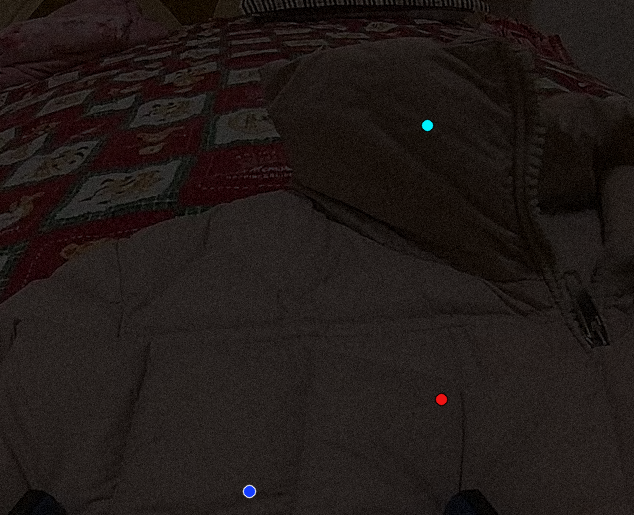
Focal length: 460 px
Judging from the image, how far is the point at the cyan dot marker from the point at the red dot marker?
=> ~3.6 in
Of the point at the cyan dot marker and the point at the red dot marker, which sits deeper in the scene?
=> the point at the cyan dot marker
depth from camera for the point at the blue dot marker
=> ~3.8 in
